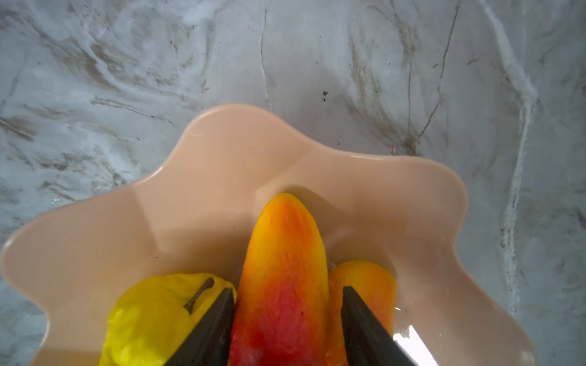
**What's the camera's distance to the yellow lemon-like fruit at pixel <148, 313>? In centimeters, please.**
Somewhere near 9.3 cm.

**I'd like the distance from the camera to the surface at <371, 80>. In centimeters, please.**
The surface at <371, 80> sits about 14.9 cm away.

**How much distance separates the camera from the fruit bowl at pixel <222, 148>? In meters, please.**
About 0.090 m.

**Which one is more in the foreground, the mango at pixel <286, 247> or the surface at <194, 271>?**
The mango at pixel <286, 247> is nearer the lens.

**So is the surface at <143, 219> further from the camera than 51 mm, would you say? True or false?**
True

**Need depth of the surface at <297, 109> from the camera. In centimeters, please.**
The depth is 14.8 cm.

